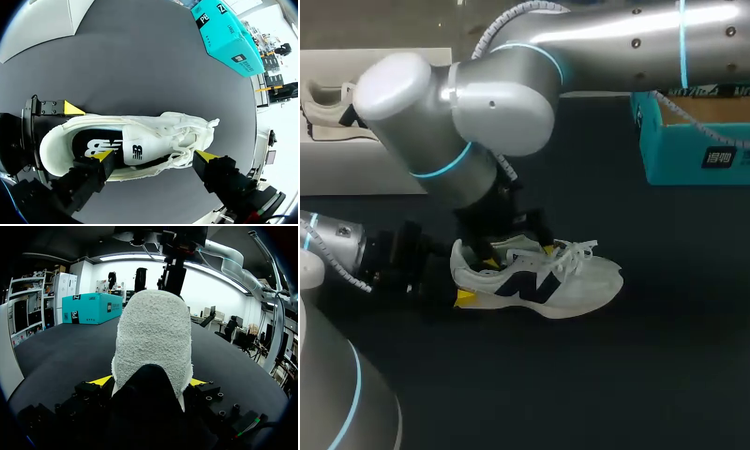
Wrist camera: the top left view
Is pixel (170, 51) further away from the camera than the dark insole @ (93, 145)?
Answer:
yes
Is pixel (126, 201) further away from the camera than pixel (197, 155)?
Answer:
yes
Please estimate how far pixel (136, 58) lies from the dark insole @ (93, 145). [mm]
Answer:
They're about 186 mm apart.
